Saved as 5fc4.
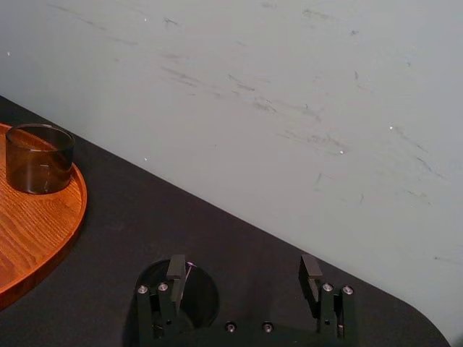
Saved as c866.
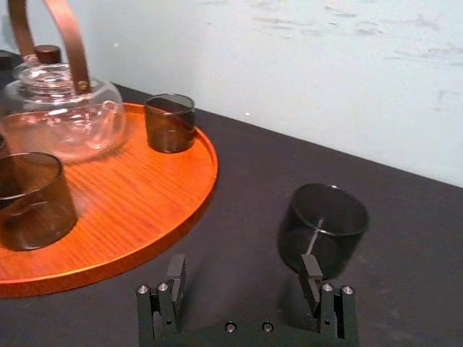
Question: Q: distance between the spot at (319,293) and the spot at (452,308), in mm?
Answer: 168

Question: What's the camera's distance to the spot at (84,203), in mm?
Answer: 295

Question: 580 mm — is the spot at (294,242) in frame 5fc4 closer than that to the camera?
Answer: yes

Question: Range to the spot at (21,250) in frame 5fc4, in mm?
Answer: 259

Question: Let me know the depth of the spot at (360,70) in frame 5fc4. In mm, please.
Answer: 334

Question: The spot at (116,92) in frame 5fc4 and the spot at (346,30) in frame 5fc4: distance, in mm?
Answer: 334

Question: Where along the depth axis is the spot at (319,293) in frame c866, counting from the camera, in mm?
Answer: 151

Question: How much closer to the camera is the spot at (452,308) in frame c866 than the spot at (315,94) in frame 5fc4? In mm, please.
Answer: 122

